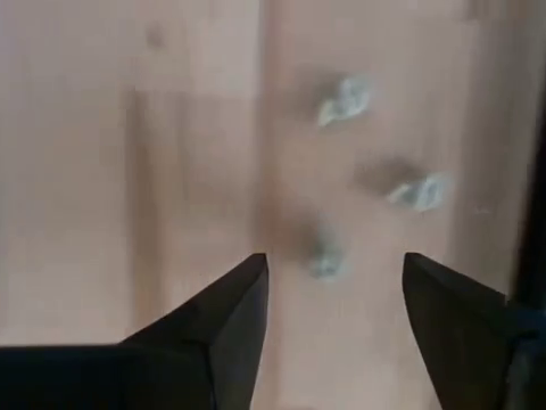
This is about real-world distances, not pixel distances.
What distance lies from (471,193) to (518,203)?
1.7 centimetres

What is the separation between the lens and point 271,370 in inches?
5.53

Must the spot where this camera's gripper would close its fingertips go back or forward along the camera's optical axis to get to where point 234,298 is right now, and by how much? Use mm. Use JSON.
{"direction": "back", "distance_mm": 32}

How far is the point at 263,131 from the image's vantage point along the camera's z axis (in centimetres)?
12.5

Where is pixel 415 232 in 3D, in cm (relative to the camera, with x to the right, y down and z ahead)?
(5.1, 1.0, 12.7)

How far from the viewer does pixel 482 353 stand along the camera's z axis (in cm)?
6.3

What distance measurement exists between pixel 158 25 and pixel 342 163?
0.07 m

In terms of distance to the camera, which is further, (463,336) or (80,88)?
(80,88)

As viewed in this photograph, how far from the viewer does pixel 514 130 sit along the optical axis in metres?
0.12

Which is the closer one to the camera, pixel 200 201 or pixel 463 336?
pixel 463 336

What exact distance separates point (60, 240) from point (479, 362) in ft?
0.44

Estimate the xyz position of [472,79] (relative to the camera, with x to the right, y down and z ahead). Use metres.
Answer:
(0.066, -0.042, 0.116)

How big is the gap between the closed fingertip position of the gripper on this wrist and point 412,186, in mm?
38

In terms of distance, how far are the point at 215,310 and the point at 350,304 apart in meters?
0.08

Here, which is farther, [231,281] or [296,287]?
[296,287]

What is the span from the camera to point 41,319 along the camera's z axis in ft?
0.47

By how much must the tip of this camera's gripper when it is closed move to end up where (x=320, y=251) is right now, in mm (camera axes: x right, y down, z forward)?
(-4, -2, 23)

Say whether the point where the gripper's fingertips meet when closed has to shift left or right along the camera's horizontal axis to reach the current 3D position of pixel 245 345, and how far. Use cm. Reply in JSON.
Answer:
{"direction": "left", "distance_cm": 2.6}

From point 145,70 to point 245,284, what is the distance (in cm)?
8.2

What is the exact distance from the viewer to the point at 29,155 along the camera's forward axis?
0.434 feet

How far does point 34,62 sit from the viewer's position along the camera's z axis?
0.13 m

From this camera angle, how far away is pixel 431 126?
120 millimetres

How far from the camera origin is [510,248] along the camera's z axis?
4.90 inches

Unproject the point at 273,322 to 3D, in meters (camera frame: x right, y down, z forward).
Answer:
(0.001, 0.044, 0.137)
